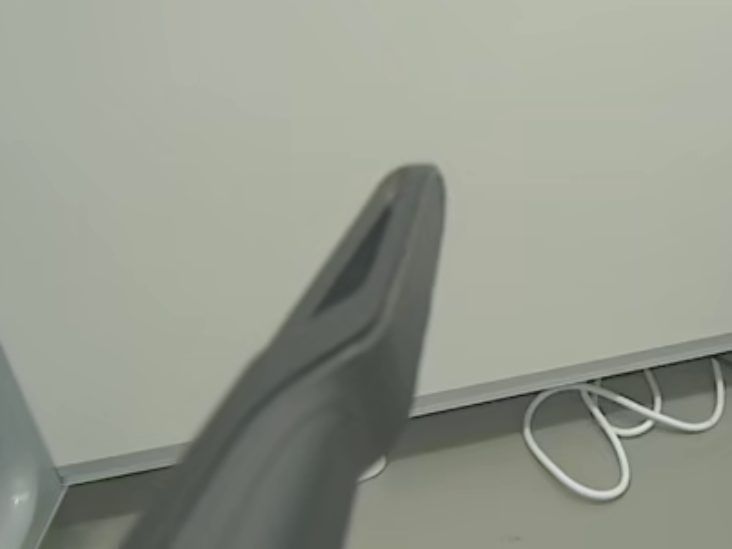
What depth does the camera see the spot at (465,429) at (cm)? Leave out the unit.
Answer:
92.2
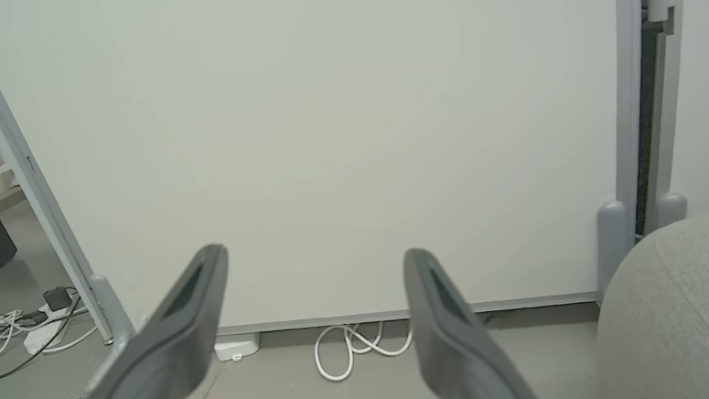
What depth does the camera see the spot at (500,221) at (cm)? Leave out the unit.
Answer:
75.0
